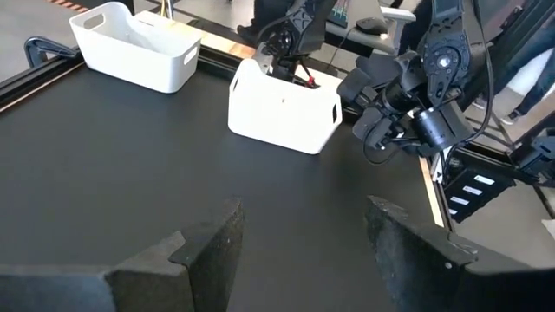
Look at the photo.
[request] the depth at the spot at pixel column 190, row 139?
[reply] 467 mm
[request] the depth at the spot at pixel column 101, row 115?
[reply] 449 mm
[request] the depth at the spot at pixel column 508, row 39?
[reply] 467 mm
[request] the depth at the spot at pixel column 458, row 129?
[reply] 374 mm
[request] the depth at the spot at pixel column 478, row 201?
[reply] 703 mm
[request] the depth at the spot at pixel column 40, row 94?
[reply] 443 mm
